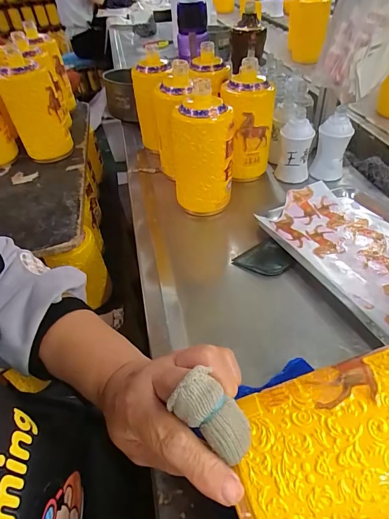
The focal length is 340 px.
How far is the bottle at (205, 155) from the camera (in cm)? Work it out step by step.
Edge pixels: (202, 78), (202, 216)
Real span: about 20.7 cm
Span in pixels = 216 - 78 = 138 px
Depth = focal length * real span / span in pixels = 340 * 20.7 / 138 = 51.0 cm
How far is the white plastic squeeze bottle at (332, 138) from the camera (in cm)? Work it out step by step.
Edge pixels: (343, 105), (321, 180)
Real span: about 13.7 cm
Span in pixels = sqrt((343 - 321)^2 + (180 - 105)^2) = 78 px
Depth = focal length * real span / span in pixels = 340 * 13.7 / 78 = 59.7 cm
